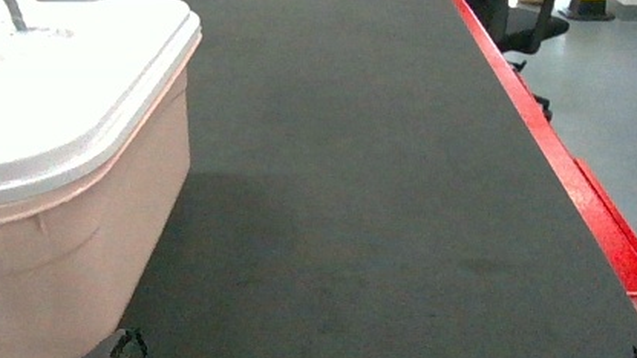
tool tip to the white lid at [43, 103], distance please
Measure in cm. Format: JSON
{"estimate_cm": 29}
